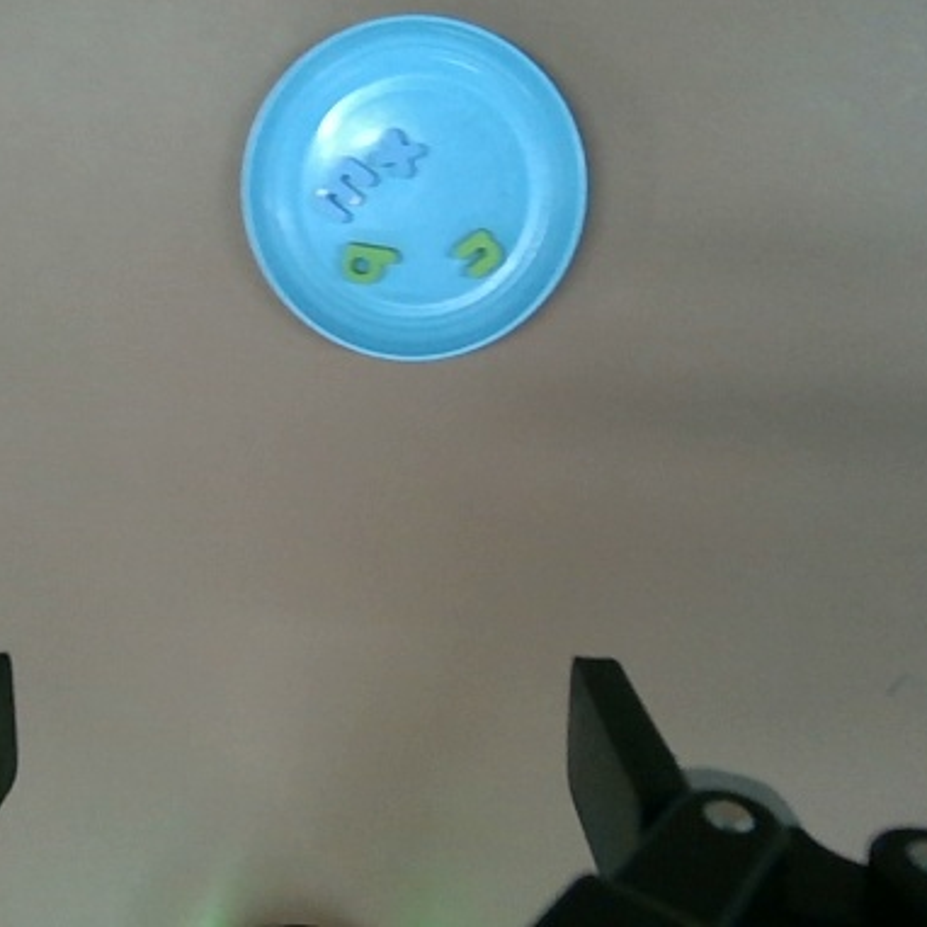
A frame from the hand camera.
How much distance separates the camera from the blue plate?

56.0 cm

Can I get the width of the blue plate?

20.0 cm

